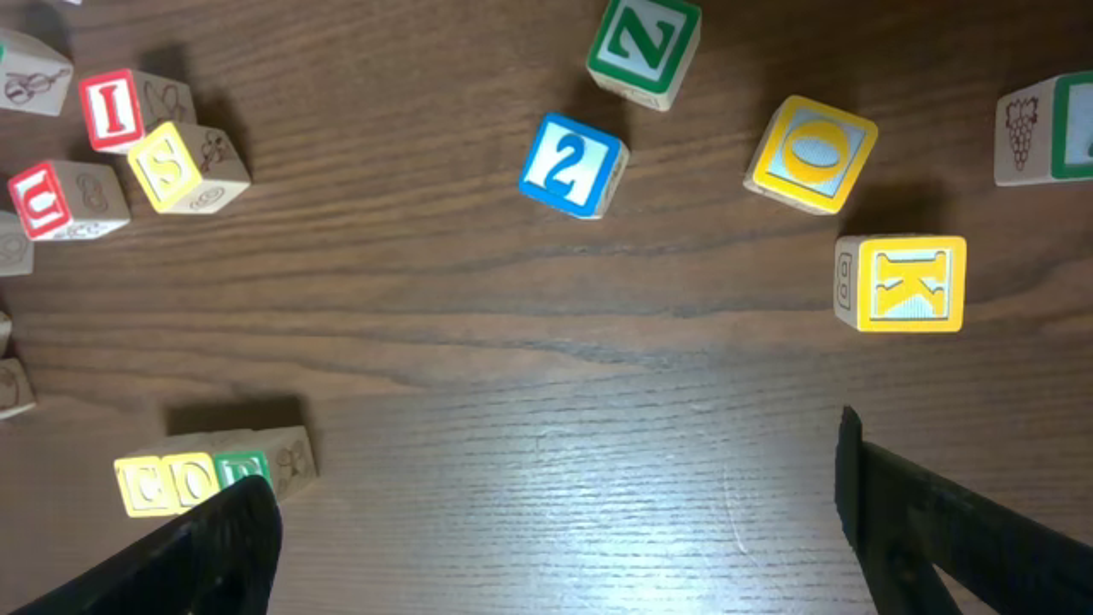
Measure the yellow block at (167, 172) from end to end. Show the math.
Real size ≈ 2.9 cm
Opposite edges: (148, 136), (180, 196)
Size in the image = sqrt((180 - 148)^2 + (196 - 136)^2) = 68 px
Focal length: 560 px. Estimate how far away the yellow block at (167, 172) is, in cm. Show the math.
Depth = focal length * real size / size in the image = 560 * 2.9 / 68 = 23.9 cm
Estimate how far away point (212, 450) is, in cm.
25.9
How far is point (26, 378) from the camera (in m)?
0.32
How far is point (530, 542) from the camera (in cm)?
25.4
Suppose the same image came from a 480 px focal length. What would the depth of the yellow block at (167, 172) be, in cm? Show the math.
Depth = focal length * real size / size in the image = 480 * 2.9 / 68 = 20.5 cm
